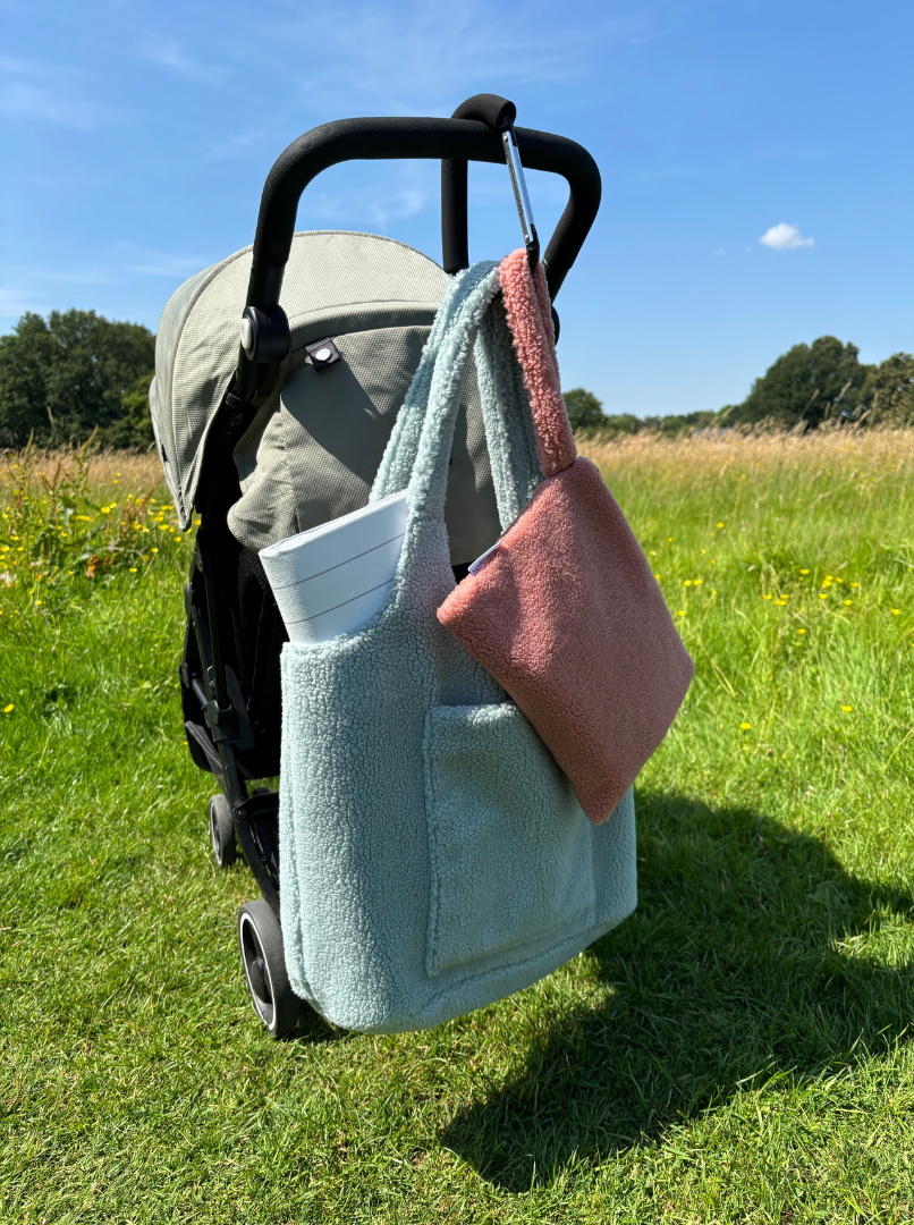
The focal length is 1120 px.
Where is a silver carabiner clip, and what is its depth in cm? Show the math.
Position in the image: (521, 193)
Endpoints: (506, 120), (535, 265)
Apparent size = sqrt((535 - 506)^2 + (265 - 120)^2) = 148 px
Real size ≈ 13.5 cm
Depth = focal length * real size / apparent size = 1120 * 13.5 / 148 = 102.2 cm
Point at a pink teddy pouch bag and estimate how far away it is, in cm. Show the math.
Position in the image: (569, 593)
Endpoints: (511, 255), (609, 813)
Apparent size = sqrt((609 - 511)^2 + (813 - 255)^2) = 567 px
Real size ≈ 53.6 cm
Depth = focal length * real size / apparent size = 1120 * 53.6 / 567 = 105.9 cm
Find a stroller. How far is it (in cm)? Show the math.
Position in the image: (311, 440)
Endpoints: (268, 1028), (407, 124)
Apparent size = sqrt((407 - 268)^2 + (1028 - 124)^2) = 915 px
Real size ≈ 104.9 cm
Depth = focal length * real size / apparent size = 1120 * 104.9 / 915 = 128.4 cm
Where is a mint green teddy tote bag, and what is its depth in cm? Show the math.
Position in the image: (432, 759)
Endpoints: (421, 1028), (470, 269)
Apparent size = sqrt((470 - 421)^2 + (1028 - 269)^2) = 761 px
Real size ≈ 71.1 cm
Depth = focal length * real size / apparent size = 1120 * 71.1 / 761 = 104.6 cm
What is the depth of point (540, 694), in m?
1.038
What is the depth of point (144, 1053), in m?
1.501
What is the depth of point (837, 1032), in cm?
141.8
